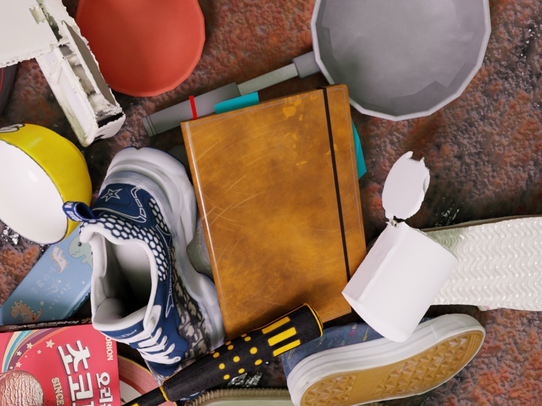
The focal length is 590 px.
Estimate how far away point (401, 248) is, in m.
0.525
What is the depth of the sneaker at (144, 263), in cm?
53.9
